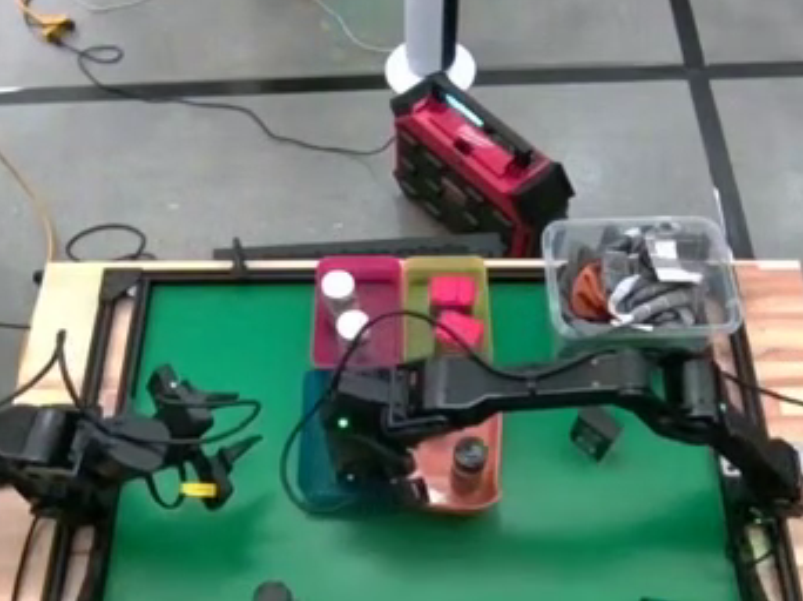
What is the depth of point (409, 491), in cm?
89.0
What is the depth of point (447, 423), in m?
0.75
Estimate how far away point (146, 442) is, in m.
0.76
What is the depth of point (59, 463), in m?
0.78
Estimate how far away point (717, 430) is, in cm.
72.6
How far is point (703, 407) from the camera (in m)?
0.72
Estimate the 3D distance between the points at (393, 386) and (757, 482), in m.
0.46
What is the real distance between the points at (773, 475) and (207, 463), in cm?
66.4
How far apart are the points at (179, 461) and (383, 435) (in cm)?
23.9
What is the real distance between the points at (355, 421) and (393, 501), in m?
0.14
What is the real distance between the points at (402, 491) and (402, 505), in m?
0.02
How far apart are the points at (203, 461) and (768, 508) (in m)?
0.69
